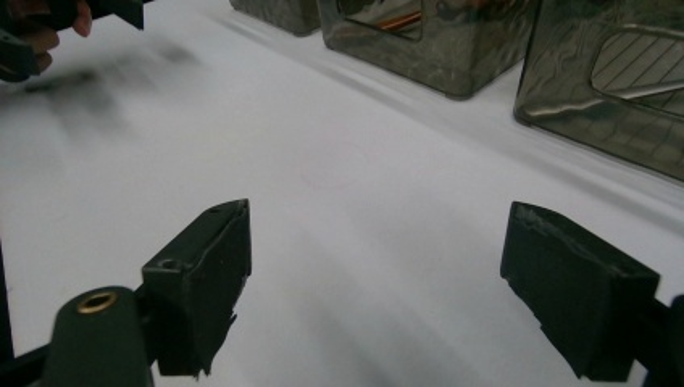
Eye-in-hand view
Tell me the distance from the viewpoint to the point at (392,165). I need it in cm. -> about 19.2 centimeters
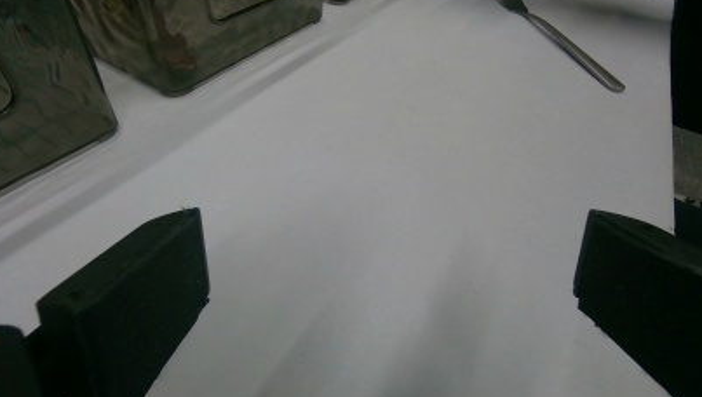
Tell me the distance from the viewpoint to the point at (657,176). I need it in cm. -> about 21.4 centimeters
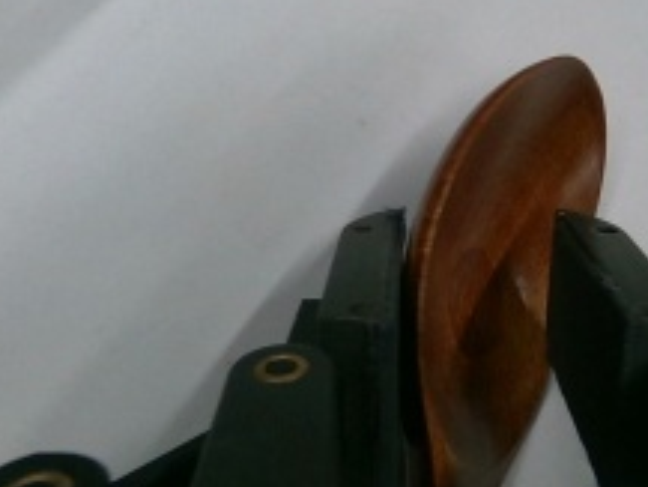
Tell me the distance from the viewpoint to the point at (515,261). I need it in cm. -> about 9.3 centimeters
